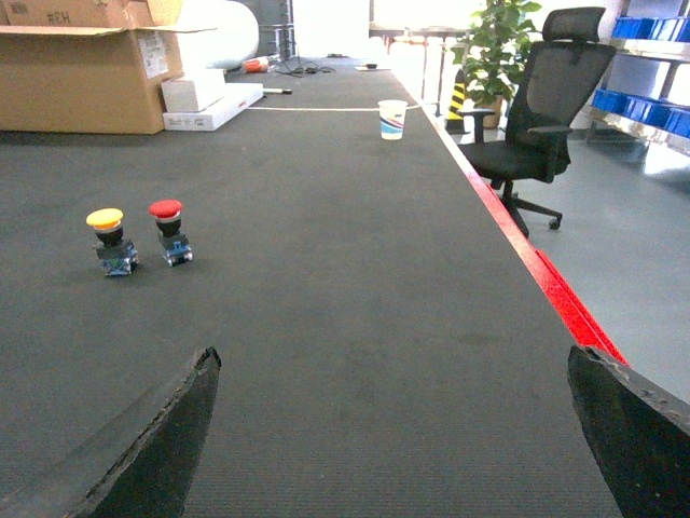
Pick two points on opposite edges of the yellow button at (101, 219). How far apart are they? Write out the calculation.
Physical span ≈ 4.1 cm
Edges: (86, 219), (121, 219)
Apparent span = 121 − 86 = 35 px
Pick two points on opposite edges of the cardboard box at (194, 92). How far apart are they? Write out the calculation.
Physical span ≈ 9.4 cm
Edges: (192, 75), (198, 111)
Apparent span = √((198 − 192)² + (111 − 75)²) = 36 px
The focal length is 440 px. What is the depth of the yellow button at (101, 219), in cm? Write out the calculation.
Depth = focal length × physical span / apparent span = 440 × 4.1 / 35 = 51.5 cm
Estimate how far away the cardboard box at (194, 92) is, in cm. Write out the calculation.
Depth = focal length × physical span / apparent span = 440 × 9.4 / 36 = 114.9 cm
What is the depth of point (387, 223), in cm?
69.3
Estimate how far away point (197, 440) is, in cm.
9.1
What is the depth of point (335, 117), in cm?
133.9
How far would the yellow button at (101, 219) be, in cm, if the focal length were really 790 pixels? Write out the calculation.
Depth = focal length × physical span / apparent span = 790 × 4.1 / 35 = 92.5 cm
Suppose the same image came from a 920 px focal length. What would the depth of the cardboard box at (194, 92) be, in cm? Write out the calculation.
Depth = focal length × physical span / apparent span = 920 × 9.4 / 36 = 240.2 cm
